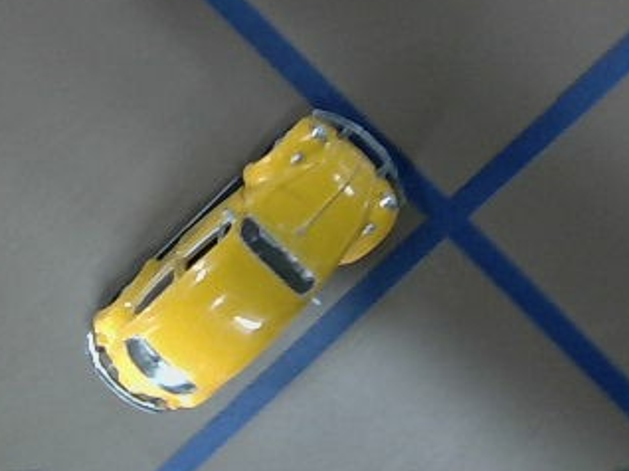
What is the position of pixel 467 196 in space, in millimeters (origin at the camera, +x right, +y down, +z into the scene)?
(54, -14, 327)

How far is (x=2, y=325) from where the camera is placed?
334 mm

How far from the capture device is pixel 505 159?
0.323 meters

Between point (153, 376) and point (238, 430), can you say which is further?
point (238, 430)

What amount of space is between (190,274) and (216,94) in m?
0.065

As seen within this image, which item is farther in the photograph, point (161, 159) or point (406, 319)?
point (406, 319)

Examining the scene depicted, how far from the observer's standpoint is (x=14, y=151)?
1.032 feet

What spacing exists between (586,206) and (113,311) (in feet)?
0.556

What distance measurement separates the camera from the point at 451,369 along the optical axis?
0.347 metres

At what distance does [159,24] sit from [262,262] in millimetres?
89

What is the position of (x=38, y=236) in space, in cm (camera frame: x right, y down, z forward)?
(-9.9, 0.0, 32.5)

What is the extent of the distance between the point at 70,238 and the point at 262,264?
8.0 centimetres

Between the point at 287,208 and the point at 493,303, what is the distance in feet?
0.306

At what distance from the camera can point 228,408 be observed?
13.72 inches

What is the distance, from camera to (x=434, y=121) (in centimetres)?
31.9

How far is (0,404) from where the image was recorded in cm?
34.4

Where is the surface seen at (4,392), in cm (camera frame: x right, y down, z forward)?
(-11.6, 5.9, 34.2)

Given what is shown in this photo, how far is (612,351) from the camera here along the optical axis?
0.347 m

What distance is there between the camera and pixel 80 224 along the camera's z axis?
32.5 centimetres
